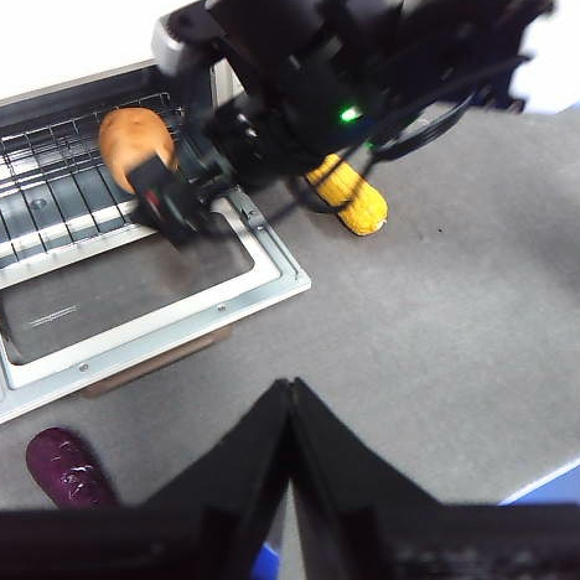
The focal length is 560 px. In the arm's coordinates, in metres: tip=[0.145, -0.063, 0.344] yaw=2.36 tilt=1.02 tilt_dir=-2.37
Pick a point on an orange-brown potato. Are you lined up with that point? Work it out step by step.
Orange-brown potato: pixel (134, 134)
Going straight down, the gripper lands: below the picture
Error right in the picture ~ -0.124 m
Error up in the picture ~ 0.339 m
Picture right, in the arm's axes = (cos(yaw), sin(yaw)) = (cos(2.36), sin(2.36)) = (-0.710, 0.704)
Picture up, in the arm's axes = (-sin(yaw), cos(yaw)) = (-0.704, -0.710)
Move = error right * picture right + error up * picture up = -0.124 * (-0.710, 0.704) + 0.339 * (-0.704, -0.710) = (-0.151, -0.328) m
New position = tip + move = (0.145, -0.063) + (-0.151, -0.328) = (-0.006, -0.391) m
Distance to move = sqrt((-0.151)**2 + (-0.328)**2) = 0.361 m
Lined up (within 0.02 m)? 0.361 >= 0.02, so no
